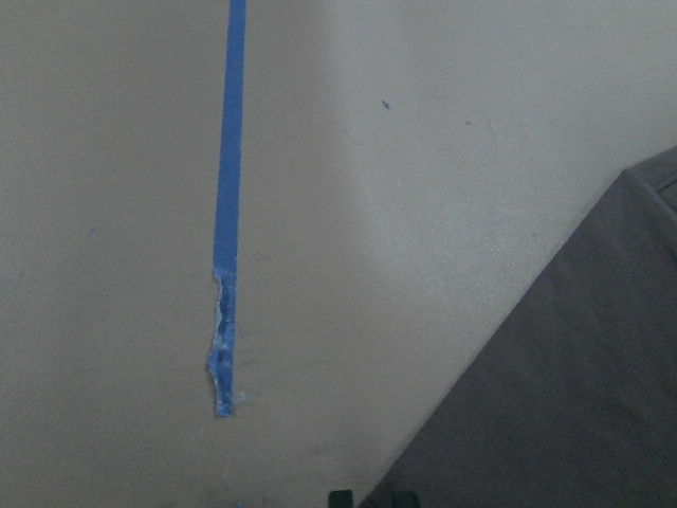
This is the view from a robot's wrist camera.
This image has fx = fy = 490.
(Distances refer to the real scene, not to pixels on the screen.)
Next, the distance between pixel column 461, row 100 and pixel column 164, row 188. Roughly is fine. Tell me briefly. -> It's about 160 millimetres.
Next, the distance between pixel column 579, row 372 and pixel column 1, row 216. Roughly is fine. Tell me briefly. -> It's about 246 millimetres.
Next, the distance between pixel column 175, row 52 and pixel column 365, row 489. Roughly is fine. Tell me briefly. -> It's about 240 millimetres.
